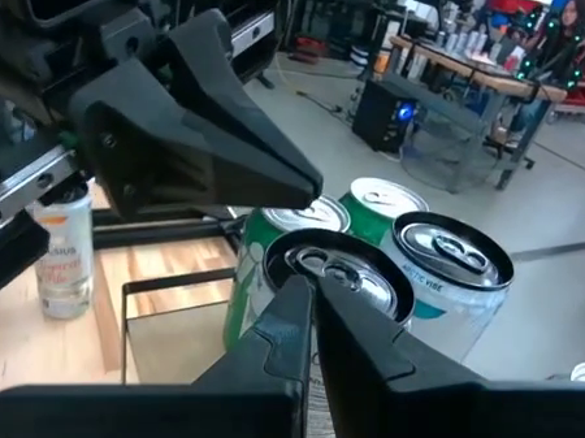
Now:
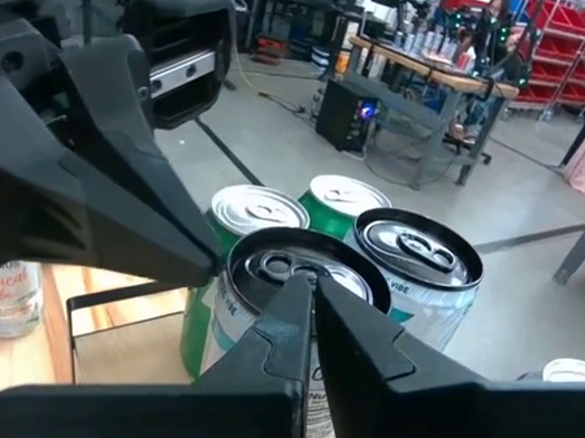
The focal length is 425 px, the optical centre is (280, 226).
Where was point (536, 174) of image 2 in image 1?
[582, 181]
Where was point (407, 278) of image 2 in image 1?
[441, 278]
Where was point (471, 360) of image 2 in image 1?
[504, 370]
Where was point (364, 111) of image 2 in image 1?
[402, 111]
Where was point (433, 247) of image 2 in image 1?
[466, 250]
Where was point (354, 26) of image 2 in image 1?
[395, 25]
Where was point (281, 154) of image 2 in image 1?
[316, 153]
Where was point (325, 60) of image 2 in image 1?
[364, 59]
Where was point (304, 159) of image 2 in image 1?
[341, 159]
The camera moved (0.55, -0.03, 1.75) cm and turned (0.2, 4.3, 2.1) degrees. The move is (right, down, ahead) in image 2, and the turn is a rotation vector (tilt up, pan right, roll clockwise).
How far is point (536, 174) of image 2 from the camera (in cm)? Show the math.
In image 1: (582, 181)
Lens distortion: small
Without the rotation = (582, 181) rotated by (-0.2, -4.3, -2.1) degrees = (535, 175)
Disparity in x = 535 - 536 = -1 px, too small to triangulate
Estimated depth ≈ 406.5 cm
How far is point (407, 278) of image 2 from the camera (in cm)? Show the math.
In image 1: (441, 278)
Lens distortion: small
Without the rotation = (441, 278) rotated by (-0.2, -4.3, -2.1) degrees = (407, 273)
Disparity in y = 273 - 278 = -5 px, too small to triangulate
Estimated depth ≈ 14.9 cm
